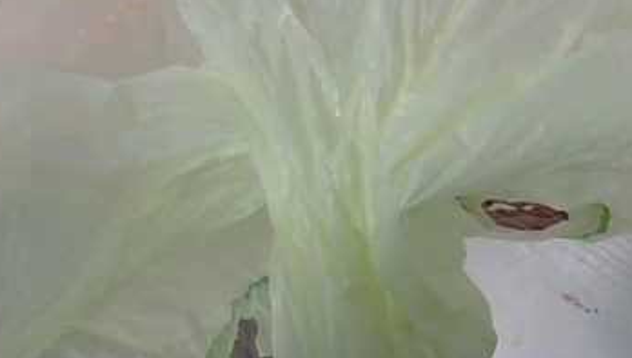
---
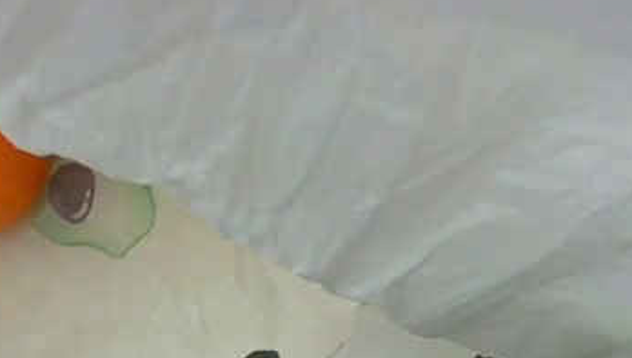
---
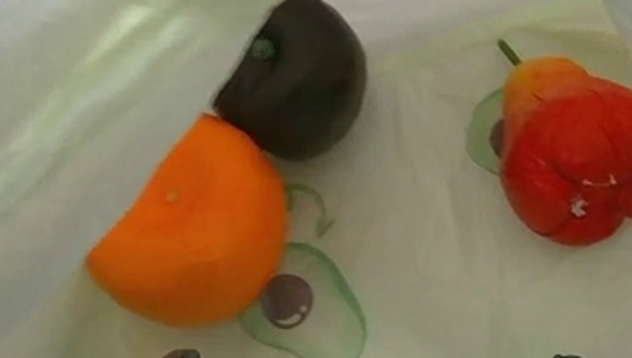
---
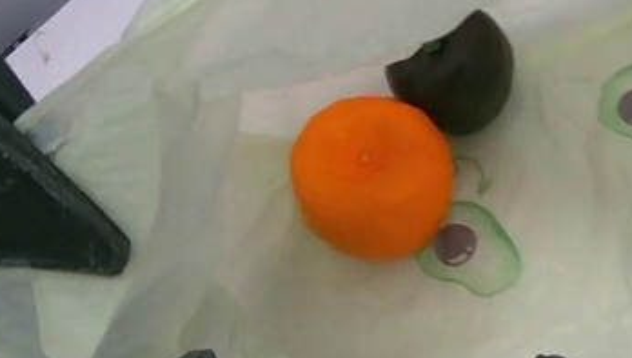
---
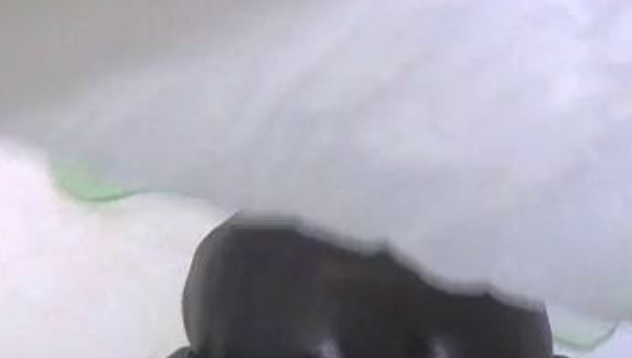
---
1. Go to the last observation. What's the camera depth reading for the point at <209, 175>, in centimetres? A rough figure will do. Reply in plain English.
The point at <209, 175> sits 22 centimeters from the camera.
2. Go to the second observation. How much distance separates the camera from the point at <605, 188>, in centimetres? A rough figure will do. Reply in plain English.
The distance from the camera to the point at <605, 188> comes out to 21 centimeters.
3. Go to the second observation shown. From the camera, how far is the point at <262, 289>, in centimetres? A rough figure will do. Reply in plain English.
The range from the camera to the point at <262, 289> is 25 centimeters.
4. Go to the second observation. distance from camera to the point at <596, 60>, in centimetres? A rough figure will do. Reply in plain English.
As far as I can tell, the point at <596, 60> is 22 centimeters from the camera.
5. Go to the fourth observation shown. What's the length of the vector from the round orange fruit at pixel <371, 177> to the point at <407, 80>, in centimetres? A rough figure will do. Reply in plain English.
A string stretched from the round orange fruit at pixel <371, 177> to the point at <407, 80> would measure 5 centimeters.
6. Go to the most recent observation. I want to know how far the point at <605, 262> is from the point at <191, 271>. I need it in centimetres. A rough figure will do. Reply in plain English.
The estimated distance from the point at <191, 271> to the point at <605, 262> is 12 centimeters.
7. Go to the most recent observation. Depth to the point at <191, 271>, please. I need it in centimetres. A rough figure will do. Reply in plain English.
The camera sees the point at <191, 271> at a depth of 14 centimeters.
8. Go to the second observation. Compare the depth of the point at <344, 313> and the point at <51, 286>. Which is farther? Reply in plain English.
As for the point at <344, 313> and the point at <51, 286>, the farther away is the point at <51, 286>.
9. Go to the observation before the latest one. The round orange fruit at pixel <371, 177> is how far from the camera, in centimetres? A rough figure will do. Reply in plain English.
From the lens, the round orange fruit at pixel <371, 177> is about 36 centimeters away.
